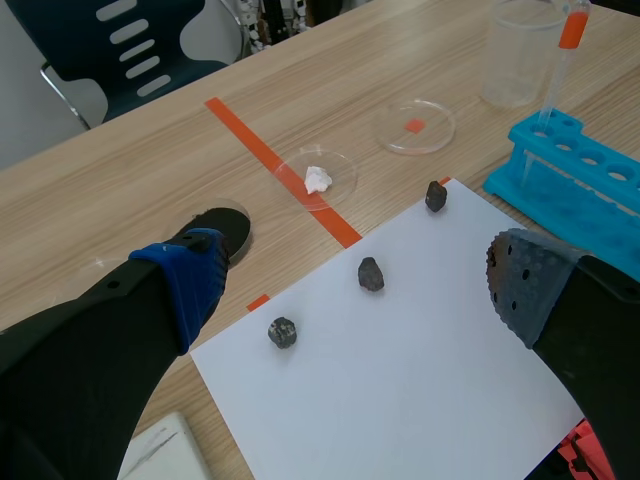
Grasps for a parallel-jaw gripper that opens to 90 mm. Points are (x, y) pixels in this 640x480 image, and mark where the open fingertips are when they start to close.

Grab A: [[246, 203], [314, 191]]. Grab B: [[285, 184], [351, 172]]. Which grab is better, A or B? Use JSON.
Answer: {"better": "B", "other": "finger_hits_object"}

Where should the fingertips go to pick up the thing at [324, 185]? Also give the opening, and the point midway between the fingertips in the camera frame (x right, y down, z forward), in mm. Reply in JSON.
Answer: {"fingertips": [[297, 183], [341, 182]], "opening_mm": 47, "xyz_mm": [-4, -66, 408]}

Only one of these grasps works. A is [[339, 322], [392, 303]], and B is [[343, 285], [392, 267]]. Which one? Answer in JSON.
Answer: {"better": "B", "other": "misses"}

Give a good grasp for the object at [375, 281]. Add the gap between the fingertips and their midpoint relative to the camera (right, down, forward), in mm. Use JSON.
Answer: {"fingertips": [[347, 287], [390, 270]], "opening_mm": 40, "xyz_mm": [39, 27, 332]}

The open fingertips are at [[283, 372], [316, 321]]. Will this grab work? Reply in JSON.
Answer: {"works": false, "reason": "slips"}

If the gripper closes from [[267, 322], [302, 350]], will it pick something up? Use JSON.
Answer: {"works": true}

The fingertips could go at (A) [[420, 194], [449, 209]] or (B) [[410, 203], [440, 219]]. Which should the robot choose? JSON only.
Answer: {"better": "A", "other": "slips"}

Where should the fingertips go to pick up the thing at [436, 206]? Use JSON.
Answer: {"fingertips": [[413, 199], [457, 205]]}

